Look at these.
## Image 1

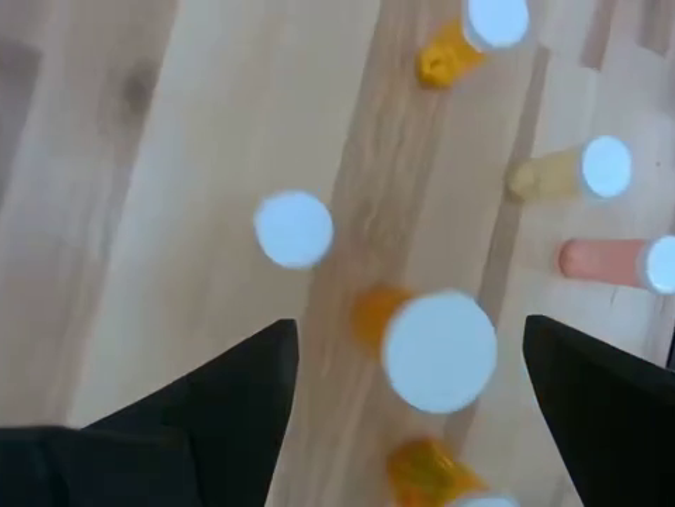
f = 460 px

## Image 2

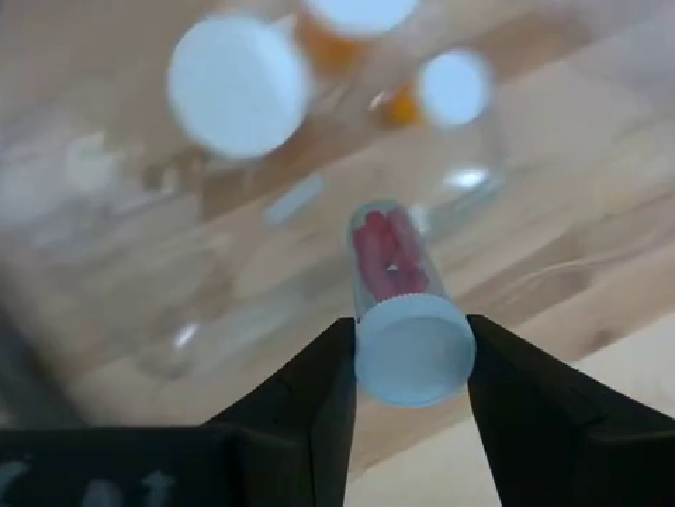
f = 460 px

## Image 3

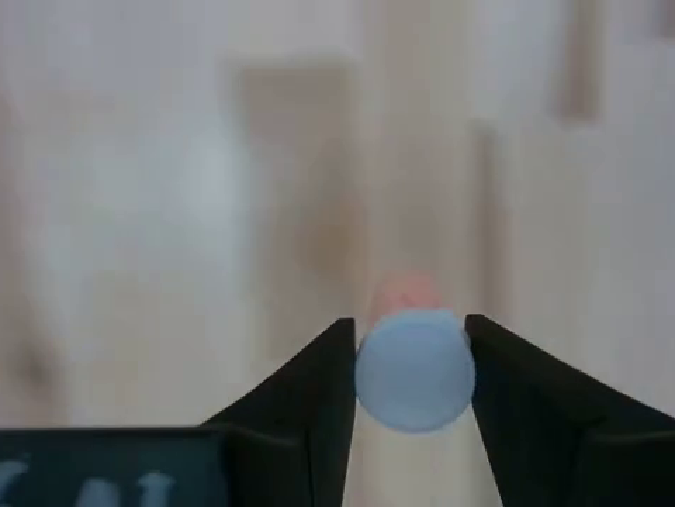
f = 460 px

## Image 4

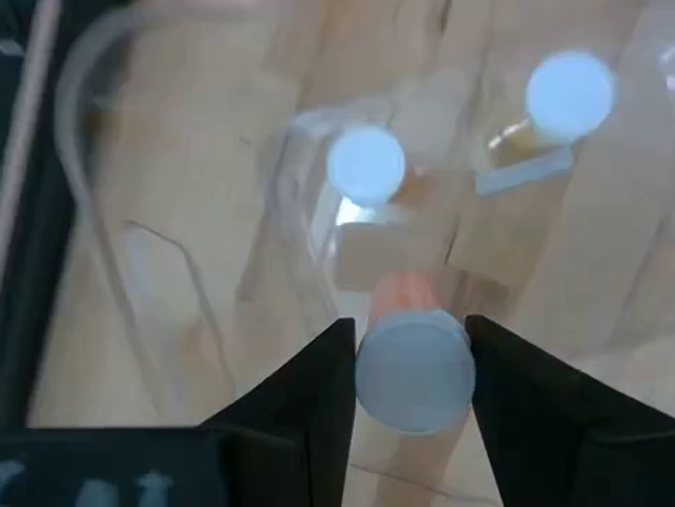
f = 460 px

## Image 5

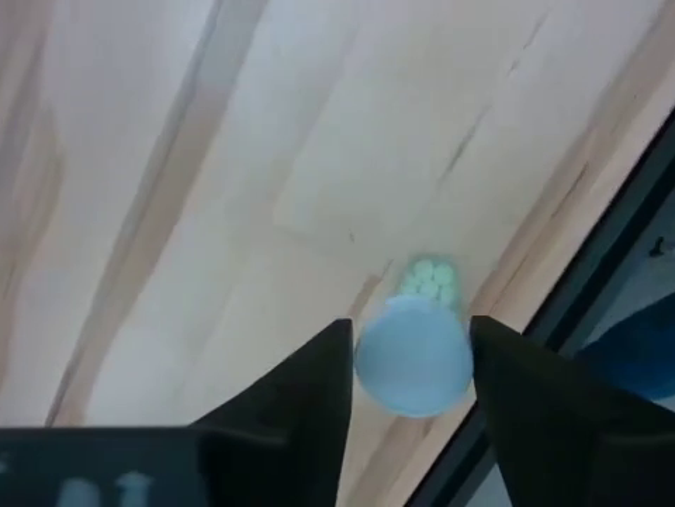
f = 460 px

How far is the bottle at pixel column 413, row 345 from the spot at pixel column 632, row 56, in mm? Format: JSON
{"result_mm": 119}
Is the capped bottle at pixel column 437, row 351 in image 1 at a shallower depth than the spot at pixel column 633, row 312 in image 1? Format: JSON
{"result": true}
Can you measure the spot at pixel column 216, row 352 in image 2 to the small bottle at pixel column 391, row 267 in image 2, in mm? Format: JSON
{"result_mm": 164}
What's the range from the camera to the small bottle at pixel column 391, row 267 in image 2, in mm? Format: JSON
{"result_mm": 114}
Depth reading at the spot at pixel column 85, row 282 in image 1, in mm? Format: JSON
{"result_mm": 203}
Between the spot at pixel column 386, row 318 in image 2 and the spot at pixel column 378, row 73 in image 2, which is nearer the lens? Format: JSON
{"result": "spot at pixel column 386, row 318 in image 2"}
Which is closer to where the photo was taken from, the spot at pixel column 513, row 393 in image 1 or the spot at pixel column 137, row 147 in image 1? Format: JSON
{"result": "spot at pixel column 137, row 147 in image 1"}
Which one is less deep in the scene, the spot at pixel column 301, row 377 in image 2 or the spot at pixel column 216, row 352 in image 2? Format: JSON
{"result": "spot at pixel column 301, row 377 in image 2"}
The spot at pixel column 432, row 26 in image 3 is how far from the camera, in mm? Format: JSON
{"result_mm": 162}
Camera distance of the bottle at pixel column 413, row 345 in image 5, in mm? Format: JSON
{"result_mm": 96}
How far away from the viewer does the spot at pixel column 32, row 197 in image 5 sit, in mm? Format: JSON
{"result_mm": 167}
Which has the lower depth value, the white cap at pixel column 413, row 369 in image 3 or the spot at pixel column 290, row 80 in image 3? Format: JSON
{"result": "white cap at pixel column 413, row 369 in image 3"}
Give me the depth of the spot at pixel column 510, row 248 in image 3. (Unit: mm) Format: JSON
{"result_mm": 174}
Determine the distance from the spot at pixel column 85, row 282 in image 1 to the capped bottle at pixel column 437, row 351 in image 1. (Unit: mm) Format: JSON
{"result_mm": 153}
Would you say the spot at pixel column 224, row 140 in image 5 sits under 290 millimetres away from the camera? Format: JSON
{"result": true}
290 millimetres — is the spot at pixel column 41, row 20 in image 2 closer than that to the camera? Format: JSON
{"result": true}
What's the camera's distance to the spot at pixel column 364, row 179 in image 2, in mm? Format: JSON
{"result_mm": 236}
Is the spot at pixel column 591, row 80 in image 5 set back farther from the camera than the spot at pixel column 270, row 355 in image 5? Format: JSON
{"result": false}
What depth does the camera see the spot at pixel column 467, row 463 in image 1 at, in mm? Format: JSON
{"result_mm": 246}
